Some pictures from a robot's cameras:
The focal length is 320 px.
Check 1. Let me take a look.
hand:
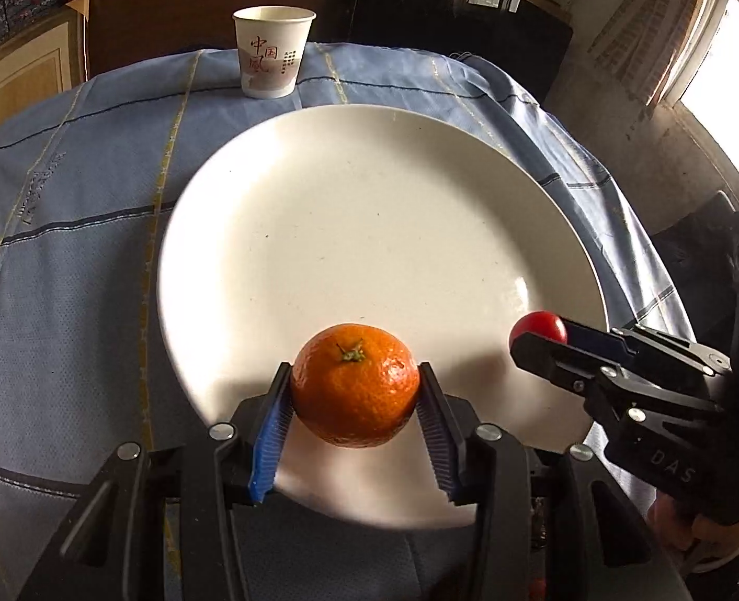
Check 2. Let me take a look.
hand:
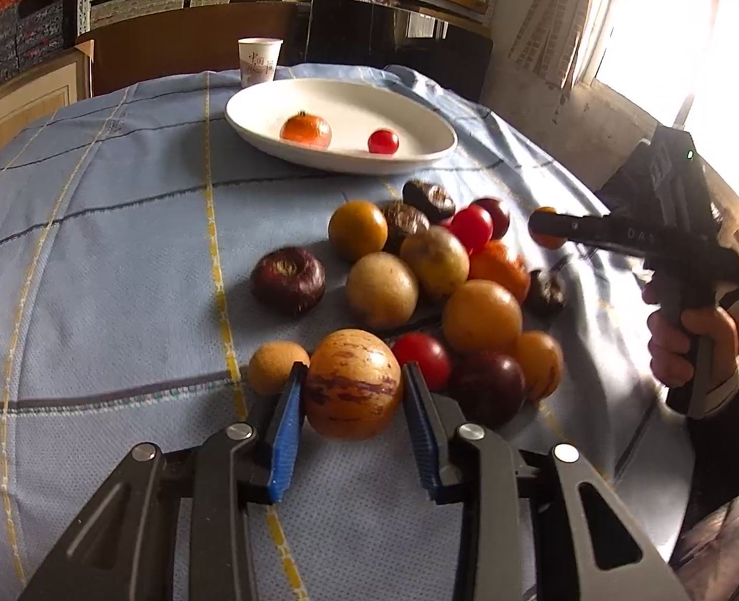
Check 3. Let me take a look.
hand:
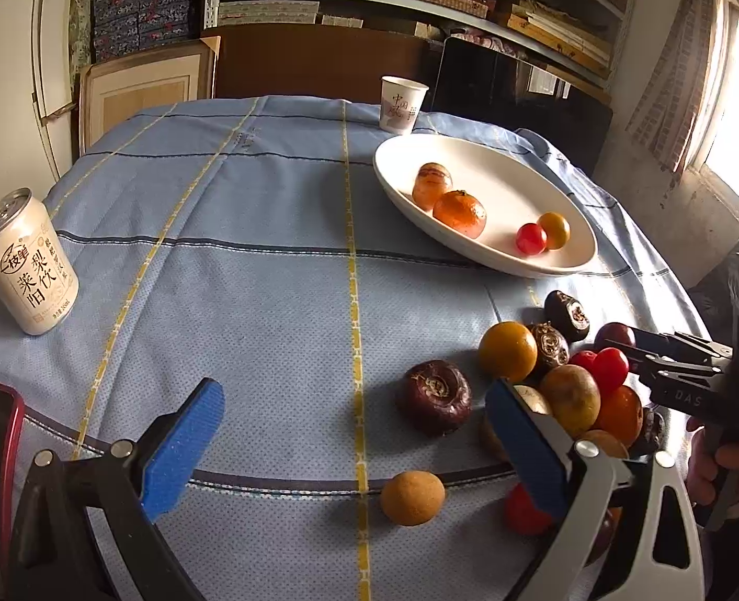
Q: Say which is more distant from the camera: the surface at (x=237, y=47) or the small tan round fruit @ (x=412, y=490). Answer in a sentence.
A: Comparing the small tan round fruit @ (x=412, y=490) and the surface at (x=237, y=47), the more distant object is the surface at (x=237, y=47).
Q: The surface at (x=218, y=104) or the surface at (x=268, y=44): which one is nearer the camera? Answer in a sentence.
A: Depth-wise, of the surface at (x=218, y=104) and the surface at (x=268, y=44), the nearer is the surface at (x=218, y=104).
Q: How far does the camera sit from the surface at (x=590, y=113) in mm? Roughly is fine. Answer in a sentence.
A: The z-distance from the camera to the surface at (x=590, y=113) is 1074 millimeters.
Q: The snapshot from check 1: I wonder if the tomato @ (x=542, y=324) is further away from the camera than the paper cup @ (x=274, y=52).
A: nope
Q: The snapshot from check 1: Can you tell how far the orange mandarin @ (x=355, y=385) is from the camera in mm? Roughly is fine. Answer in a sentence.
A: Looking through the camera, the orange mandarin @ (x=355, y=385) is about 94 millimeters away.
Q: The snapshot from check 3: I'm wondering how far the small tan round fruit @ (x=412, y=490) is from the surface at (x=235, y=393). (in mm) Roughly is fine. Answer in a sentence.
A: A straight line from the surface at (x=235, y=393) to the small tan round fruit @ (x=412, y=490) would be 103 millimeters long.
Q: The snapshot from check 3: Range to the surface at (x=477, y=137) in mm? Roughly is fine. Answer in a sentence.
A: The photo places the surface at (x=477, y=137) at a depth of 528 millimeters.
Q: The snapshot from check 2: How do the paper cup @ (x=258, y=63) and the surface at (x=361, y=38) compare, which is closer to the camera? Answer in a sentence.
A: Of the two, the paper cup @ (x=258, y=63) and the surface at (x=361, y=38), the one nearest the camera is the paper cup @ (x=258, y=63).
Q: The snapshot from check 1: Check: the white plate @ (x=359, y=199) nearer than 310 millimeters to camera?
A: yep
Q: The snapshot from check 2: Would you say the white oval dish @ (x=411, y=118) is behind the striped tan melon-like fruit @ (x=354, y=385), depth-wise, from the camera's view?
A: yep
